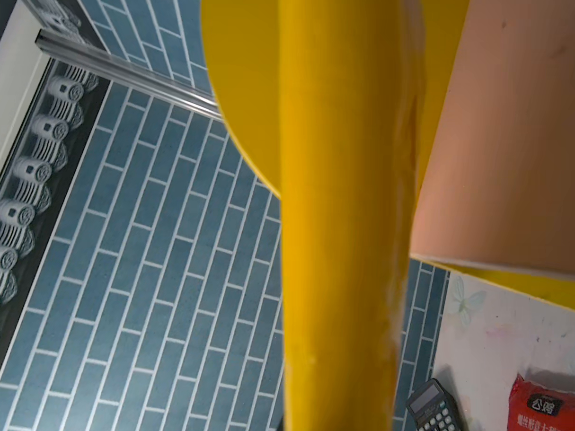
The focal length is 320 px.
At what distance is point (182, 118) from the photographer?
0.722 m

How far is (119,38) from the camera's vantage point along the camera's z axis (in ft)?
2.041

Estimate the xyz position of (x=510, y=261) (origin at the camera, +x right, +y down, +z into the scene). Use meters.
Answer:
(0.076, 0.015, 0.099)

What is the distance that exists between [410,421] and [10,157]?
957 millimetres

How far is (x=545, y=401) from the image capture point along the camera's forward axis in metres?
0.379

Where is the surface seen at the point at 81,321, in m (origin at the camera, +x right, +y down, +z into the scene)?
(-0.375, 0.186, 0.633)

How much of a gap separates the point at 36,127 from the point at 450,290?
89.5 cm

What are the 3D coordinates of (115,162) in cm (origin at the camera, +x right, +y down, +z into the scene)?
(-33.1, -9.4, 68.5)

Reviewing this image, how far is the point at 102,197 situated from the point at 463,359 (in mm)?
773

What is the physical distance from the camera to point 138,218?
67.7cm

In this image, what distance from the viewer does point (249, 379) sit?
0.668 metres

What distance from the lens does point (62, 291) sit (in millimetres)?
636

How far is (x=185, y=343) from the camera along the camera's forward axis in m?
0.657

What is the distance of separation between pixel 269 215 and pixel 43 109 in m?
0.458

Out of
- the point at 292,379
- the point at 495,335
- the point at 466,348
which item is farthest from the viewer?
the point at 466,348

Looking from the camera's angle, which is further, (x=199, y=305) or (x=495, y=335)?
(x=199, y=305)

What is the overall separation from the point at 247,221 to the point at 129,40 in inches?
14.28

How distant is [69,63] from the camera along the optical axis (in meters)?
0.687

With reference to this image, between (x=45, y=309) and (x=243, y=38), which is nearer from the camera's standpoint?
(x=243, y=38)

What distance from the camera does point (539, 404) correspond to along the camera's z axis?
38.4 cm

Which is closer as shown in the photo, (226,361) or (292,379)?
(292,379)

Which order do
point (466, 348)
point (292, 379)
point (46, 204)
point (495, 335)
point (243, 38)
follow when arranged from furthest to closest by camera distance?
point (46, 204) > point (466, 348) > point (495, 335) > point (243, 38) > point (292, 379)

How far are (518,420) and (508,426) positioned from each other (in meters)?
0.031
